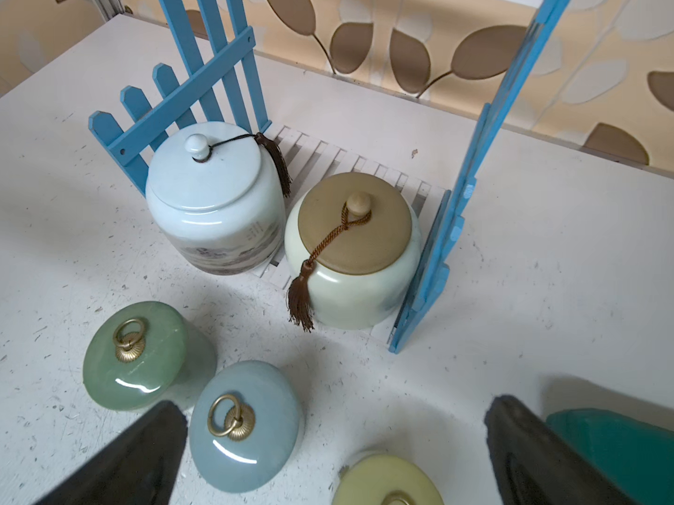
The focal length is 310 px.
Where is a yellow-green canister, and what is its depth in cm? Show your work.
Position in the image: (389, 492)
Edges: (336, 489), (437, 489)
Apparent size = 437 - 336 = 101 px
Actual size ≈ 6.7 cm
Depth = focal length × actual size / apparent size = 310 × 6.7 / 101 = 20.6 cm
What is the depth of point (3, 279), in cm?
37.3
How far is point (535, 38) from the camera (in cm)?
17.5
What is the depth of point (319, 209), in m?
0.27
